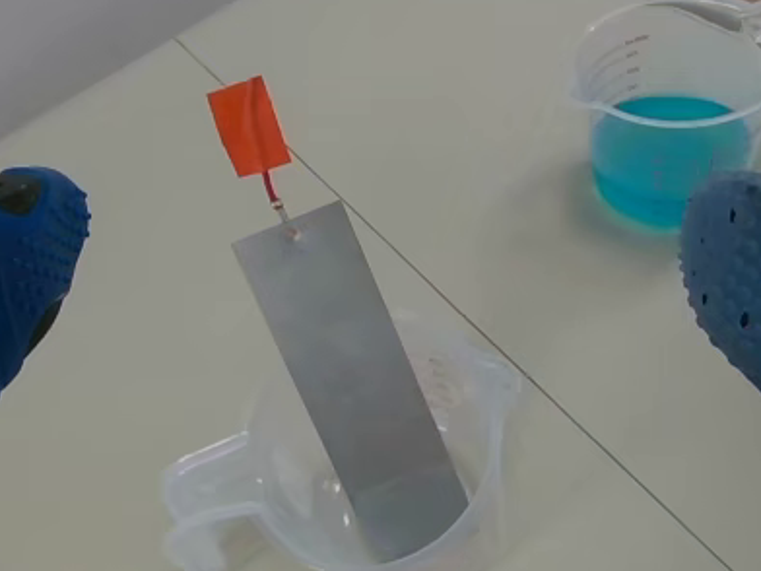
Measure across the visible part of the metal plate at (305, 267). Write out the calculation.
Actual size ≈ 4.2 cm
Edge pixels: (306, 404), (408, 361)
Size in pixels = √((408 - 306)² + (404 - 361)²) = 111 px
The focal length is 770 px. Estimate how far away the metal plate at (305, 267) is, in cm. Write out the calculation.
Distance from the camera = focal length · actual size / size in pixels = 770 · 4.2 / 111 = 29.1 cm
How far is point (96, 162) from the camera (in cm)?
54.2
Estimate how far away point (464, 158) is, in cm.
45.9
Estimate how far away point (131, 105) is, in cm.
57.9
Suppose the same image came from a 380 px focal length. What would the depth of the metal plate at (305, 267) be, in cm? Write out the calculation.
Distance from the camera = focal length · actual size / size in pixels = 380 · 4.2 / 111 = 14.4 cm
